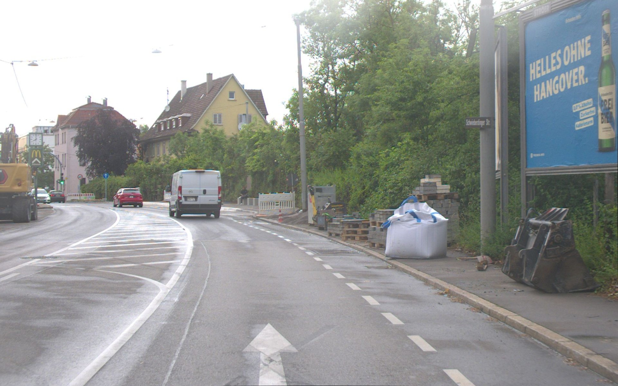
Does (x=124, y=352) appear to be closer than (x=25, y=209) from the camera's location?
Yes

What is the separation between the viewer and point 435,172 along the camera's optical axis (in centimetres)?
2763

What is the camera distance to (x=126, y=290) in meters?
15.3

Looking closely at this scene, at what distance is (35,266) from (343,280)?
5.80 meters

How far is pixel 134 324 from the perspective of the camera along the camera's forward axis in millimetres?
11643

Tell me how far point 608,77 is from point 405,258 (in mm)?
6073

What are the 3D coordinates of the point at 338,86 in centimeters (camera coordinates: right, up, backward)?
(192, 617, -6643)

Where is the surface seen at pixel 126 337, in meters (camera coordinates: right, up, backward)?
(-1.79, -1.46, -10.96)

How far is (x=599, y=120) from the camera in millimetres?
16864

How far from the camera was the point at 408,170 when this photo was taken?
1255 inches

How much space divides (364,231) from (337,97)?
36.4 meters

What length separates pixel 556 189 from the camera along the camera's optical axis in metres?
18.8

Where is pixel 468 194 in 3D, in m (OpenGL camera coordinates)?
(3.68, -0.13, -25.16)

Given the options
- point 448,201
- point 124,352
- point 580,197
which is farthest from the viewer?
point 448,201

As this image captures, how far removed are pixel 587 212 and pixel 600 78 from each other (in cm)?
220

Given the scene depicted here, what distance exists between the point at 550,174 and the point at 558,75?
5.37 ft

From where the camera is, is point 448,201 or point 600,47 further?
point 448,201

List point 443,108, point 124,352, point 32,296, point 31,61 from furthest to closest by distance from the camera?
1. point 31,61
2. point 443,108
3. point 32,296
4. point 124,352

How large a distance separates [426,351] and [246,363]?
178 centimetres

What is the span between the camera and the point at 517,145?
67.6 ft

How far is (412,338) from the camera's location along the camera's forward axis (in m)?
10.9

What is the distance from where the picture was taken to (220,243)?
2842 centimetres

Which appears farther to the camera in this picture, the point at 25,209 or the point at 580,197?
the point at 25,209
